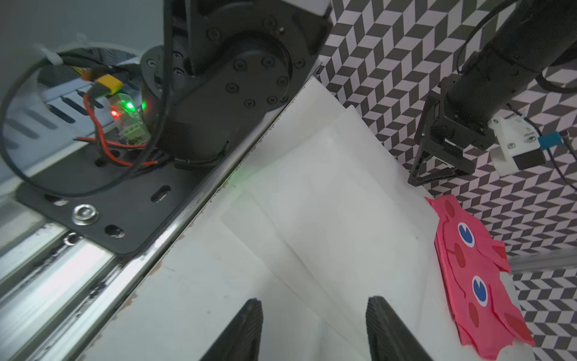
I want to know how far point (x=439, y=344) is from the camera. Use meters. 0.279 meters
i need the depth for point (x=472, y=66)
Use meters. 0.219 meters
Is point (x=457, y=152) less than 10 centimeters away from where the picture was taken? no
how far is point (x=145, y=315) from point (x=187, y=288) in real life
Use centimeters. 2.8 centimeters
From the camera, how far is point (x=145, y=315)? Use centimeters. 13.5 centimeters
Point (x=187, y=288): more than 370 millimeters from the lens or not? no
